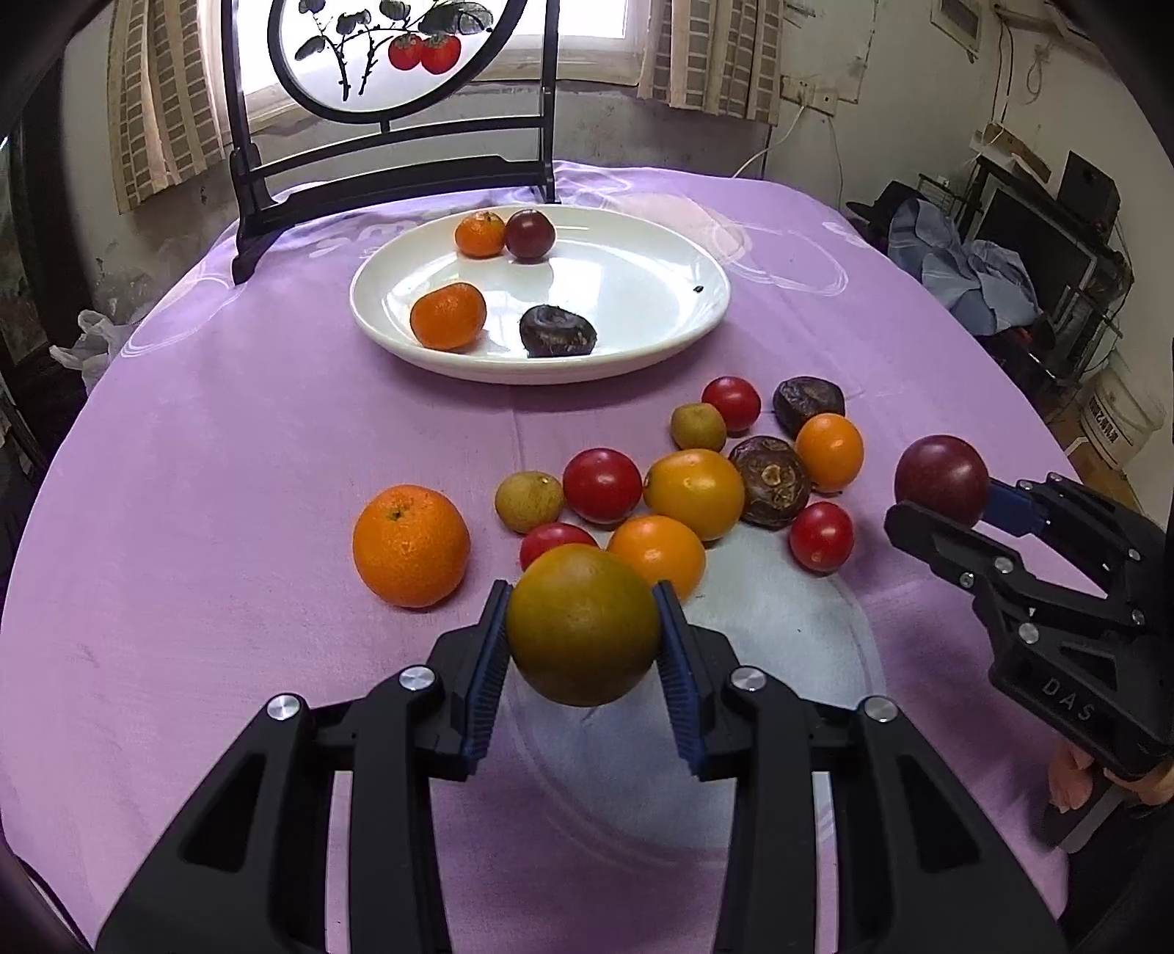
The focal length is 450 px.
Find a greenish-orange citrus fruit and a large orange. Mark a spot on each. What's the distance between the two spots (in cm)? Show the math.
Greenish-orange citrus fruit: at (584, 624), depth ≈ 9.4 cm
Large orange: at (412, 547), depth ≈ 14.4 cm
Gap in the image plane ≈ 5.8 cm
Depth gap = 14.4 - 9.4 = 5.0 cm
Total distance = sqrt(gap in the image plane^2 + depth gap^2) = sqrt(5.8^2 + 5.0^2) = 7.7 cm
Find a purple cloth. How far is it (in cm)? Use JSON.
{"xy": [221, 441], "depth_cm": 20.3}
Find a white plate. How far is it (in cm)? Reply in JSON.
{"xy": [646, 294], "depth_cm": 30.2}
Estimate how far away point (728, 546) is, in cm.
18.8
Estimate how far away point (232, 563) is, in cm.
16.2
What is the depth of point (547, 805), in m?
0.121
